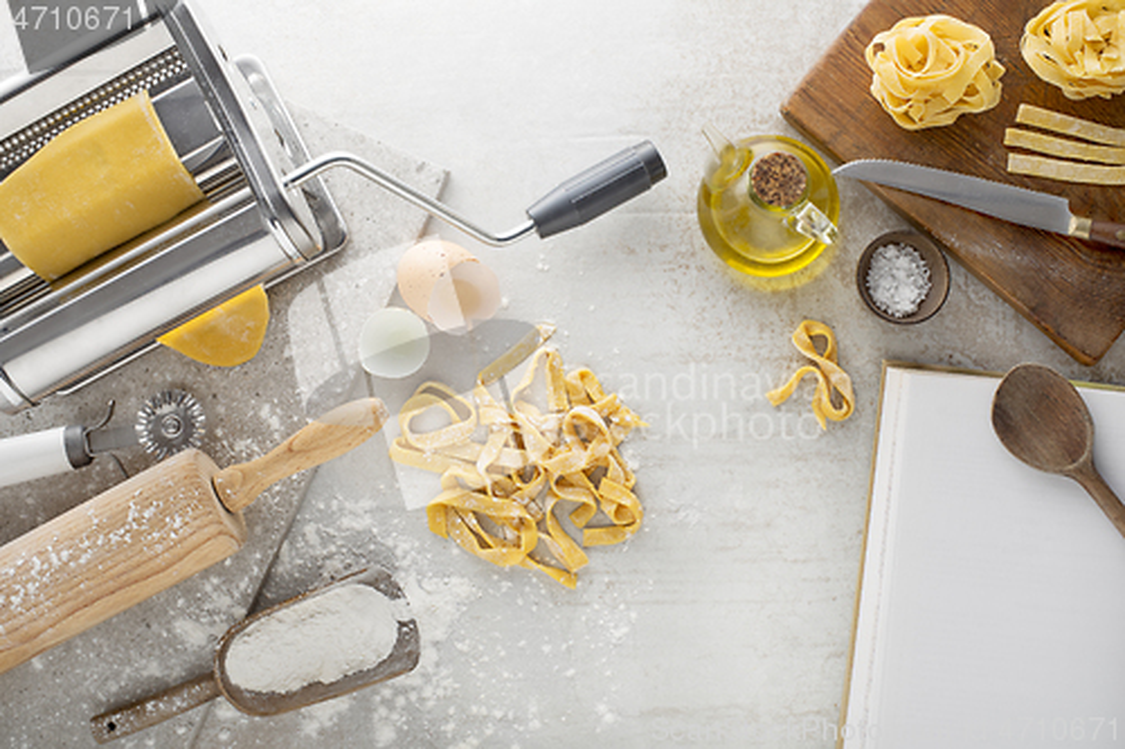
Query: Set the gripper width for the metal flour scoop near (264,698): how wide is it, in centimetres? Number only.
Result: 5.5
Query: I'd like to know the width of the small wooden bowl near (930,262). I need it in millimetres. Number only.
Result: 49
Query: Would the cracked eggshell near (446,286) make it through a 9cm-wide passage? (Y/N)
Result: Y.
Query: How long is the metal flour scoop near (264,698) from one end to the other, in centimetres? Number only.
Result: 18.1
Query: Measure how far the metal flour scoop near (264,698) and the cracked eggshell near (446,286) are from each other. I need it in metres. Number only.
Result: 0.241
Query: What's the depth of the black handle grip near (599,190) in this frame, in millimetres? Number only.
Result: 411
